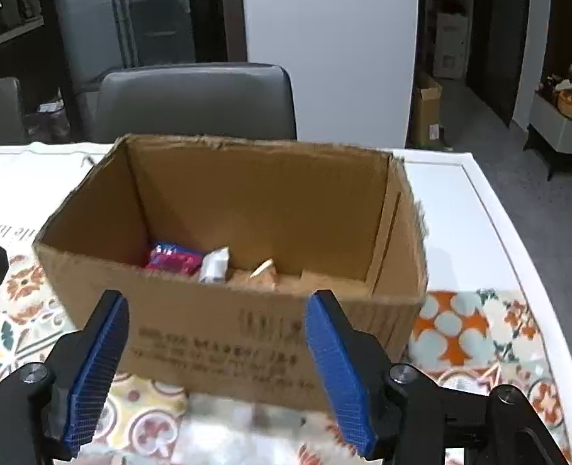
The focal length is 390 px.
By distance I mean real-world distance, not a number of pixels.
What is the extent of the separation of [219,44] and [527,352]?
135.0 cm

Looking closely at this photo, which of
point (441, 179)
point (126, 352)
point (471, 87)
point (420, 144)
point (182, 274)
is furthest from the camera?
point (471, 87)

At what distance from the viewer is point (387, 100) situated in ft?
4.35

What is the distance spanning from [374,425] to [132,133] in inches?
27.17

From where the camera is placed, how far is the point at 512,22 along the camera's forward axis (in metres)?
2.13

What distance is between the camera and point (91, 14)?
121.9cm

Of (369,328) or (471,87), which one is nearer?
(369,328)

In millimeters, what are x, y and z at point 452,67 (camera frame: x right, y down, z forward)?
(1567, -1416, 3059)

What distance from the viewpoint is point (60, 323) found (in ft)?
1.10

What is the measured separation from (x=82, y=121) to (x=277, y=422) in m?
1.69

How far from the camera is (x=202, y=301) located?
199mm

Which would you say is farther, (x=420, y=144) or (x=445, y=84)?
(x=445, y=84)

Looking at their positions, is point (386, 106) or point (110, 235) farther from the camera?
point (386, 106)

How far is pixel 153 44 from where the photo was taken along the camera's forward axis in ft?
4.33

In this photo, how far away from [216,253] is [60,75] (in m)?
1.52

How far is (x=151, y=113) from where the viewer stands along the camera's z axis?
64.3cm

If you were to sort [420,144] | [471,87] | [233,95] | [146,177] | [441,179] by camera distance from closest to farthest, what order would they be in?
[146,177]
[441,179]
[233,95]
[420,144]
[471,87]

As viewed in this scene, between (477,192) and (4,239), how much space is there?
0.67 metres

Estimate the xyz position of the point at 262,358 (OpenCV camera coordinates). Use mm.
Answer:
(-13, 78, 231)

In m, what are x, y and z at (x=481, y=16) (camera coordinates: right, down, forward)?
(1.722, -1.701, 2.584)

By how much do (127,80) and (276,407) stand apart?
24.04 inches

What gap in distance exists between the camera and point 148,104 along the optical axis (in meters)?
0.64

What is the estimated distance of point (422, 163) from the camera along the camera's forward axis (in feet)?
1.90
